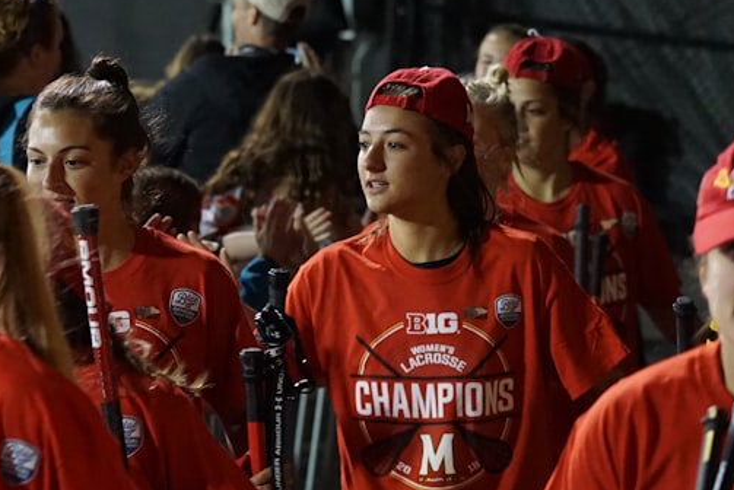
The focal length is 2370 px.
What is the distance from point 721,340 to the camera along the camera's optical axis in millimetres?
3801

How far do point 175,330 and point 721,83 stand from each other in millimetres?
9006

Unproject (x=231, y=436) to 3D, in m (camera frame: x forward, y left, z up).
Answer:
(5.87, 0.34, -0.48)

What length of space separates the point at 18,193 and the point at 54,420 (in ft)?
1.84

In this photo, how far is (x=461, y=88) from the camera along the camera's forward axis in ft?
19.2

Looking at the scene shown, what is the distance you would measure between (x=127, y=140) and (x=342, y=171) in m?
1.63

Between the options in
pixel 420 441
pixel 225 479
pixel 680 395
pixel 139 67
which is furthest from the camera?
pixel 139 67

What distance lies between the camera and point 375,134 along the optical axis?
578 centimetres

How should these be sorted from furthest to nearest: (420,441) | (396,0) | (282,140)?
(396,0) > (282,140) > (420,441)

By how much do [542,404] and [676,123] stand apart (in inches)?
353

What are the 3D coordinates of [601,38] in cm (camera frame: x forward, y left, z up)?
(1469, -145, 128)

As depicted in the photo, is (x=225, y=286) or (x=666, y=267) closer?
(x=225, y=286)

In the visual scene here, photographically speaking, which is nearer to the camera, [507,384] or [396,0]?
[507,384]

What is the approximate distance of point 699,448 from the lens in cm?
371

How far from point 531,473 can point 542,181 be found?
2409 mm

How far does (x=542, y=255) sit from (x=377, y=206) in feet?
1.35

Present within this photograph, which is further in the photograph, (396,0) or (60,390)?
(396,0)

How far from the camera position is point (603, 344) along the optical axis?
5.56 m

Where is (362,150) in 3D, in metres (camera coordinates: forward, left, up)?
(5.84, 0.01, 0.23)

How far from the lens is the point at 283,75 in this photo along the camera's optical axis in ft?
26.9

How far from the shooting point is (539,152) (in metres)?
7.80

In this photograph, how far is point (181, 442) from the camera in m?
4.63

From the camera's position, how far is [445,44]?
14.9 m
